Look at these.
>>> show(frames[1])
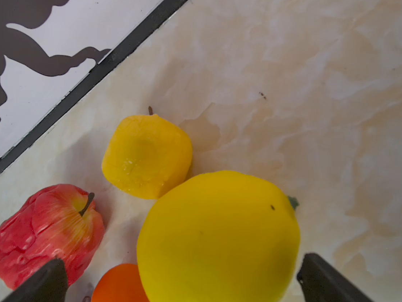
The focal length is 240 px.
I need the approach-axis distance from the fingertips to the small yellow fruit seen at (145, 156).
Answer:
Moving straight along its axis, the tool tip reaches the level of the small yellow fruit seen at (145, 156) after 55mm.
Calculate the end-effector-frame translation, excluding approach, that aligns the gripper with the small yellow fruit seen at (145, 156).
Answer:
In the wrist camera view, aligning the jaws with the small yellow fruit seen at (145, 156) takes a move of 23mm left and 15mm up.
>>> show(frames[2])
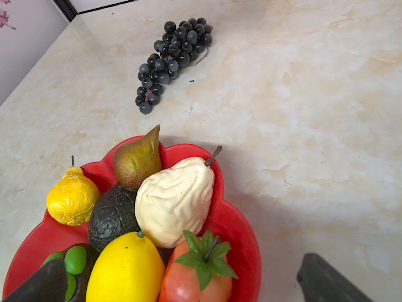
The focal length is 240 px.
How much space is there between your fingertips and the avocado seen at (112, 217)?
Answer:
Measured from the fingertips, the avocado seen at (112, 217) is 164mm away.
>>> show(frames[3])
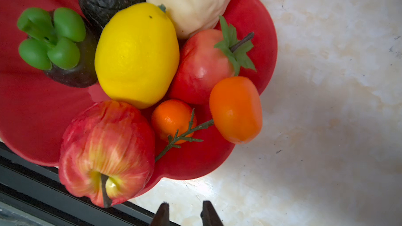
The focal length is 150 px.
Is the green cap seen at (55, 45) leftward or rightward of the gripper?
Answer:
To reach the green cap seen at (55, 45), the hand has to go left.
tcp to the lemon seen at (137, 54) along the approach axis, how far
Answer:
The axial distance from the jaws to the lemon seen at (137, 54) is 53mm.
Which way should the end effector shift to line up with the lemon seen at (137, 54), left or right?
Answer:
Measured against the claw, the lemon seen at (137, 54) lies left.
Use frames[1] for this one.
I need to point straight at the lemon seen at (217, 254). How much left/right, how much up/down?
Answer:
In the wrist camera view, aligning the jaws with the lemon seen at (217, 254) takes a move of 13mm right and 3mm up.
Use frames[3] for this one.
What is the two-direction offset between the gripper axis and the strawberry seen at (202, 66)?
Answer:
To face the strawberry seen at (202, 66) head-on, the hand should translate 12mm right and 76mm up.
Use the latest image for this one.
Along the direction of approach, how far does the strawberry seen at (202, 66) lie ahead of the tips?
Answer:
The strawberry seen at (202, 66) lies ahead of the gripper tips, along the gripper axis, by 59mm.
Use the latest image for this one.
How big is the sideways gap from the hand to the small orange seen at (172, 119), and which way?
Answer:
Lining my fingers up with the small orange seen at (172, 119) takes a sideways move of 13mm left.
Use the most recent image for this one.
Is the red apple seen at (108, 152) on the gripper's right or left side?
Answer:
Measured against the claw, the red apple seen at (108, 152) lies left.
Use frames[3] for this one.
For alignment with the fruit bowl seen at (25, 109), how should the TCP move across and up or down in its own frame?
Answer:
The sideways and vertical offset from the gripper's axis to the fruit bowl seen at (25, 109) is 148mm left and 40mm up.
